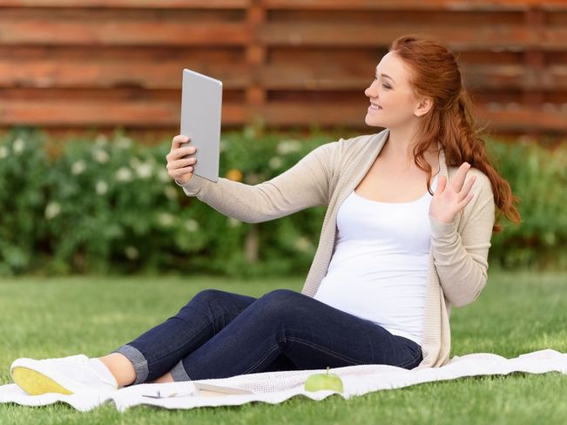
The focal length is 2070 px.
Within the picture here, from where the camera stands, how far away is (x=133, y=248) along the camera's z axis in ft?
42.0

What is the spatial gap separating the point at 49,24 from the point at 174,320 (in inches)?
321

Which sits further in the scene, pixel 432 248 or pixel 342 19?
pixel 342 19

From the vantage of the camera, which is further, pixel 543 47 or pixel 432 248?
pixel 543 47

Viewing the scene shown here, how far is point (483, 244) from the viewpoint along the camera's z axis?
6.00 m

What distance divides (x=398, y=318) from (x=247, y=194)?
602 millimetres

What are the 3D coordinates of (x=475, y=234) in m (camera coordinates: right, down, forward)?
(0.55, 0.06, 6.00)

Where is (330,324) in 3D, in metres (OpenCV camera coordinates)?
(0.13, 0.30, 5.60)

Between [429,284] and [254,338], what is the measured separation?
2.01 feet

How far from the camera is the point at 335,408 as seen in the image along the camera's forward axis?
5.06 meters

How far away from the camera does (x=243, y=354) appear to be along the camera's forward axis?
5609 millimetres

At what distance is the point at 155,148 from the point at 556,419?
8.26m

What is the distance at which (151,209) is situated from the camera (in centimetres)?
1274

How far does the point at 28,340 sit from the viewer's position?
8.42 m

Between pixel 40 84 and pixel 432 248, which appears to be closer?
pixel 432 248

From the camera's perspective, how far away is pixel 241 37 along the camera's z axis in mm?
13562

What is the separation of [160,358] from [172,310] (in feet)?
14.7

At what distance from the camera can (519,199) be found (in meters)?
6.28

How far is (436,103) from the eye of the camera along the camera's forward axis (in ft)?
20.2

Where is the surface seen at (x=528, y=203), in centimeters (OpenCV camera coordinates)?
(156, -6, 1322)

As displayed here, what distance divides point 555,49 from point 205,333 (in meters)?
8.44
